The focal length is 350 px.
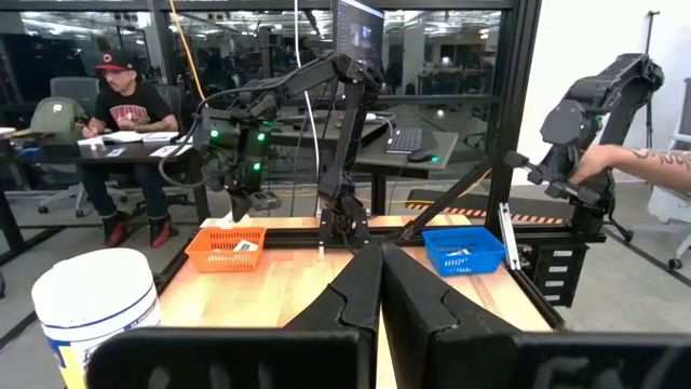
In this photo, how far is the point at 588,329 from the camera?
5.445 ft

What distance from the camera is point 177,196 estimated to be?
2.929 m

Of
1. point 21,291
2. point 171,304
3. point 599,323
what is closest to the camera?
point 171,304

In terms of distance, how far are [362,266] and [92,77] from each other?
388.2 cm

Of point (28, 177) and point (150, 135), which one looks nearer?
point (150, 135)

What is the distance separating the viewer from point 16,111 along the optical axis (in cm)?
305.3

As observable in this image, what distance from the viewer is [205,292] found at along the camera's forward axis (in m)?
0.672

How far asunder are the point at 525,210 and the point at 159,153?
172.2cm

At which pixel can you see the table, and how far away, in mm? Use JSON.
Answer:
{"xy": [127, 152], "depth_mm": 1860}

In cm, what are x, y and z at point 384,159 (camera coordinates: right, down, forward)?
(13.3, -14.1, 127.7)

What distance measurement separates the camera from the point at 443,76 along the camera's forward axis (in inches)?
132.17

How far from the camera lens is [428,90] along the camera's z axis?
11.146ft

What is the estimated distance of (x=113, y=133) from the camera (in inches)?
88.72

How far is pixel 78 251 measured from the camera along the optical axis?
2.470 metres

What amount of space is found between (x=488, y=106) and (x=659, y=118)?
1388 mm

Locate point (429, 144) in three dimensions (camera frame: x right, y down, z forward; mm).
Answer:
(334, -223, 1447)

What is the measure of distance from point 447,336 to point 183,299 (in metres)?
0.700

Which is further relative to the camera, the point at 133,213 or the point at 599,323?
the point at 133,213
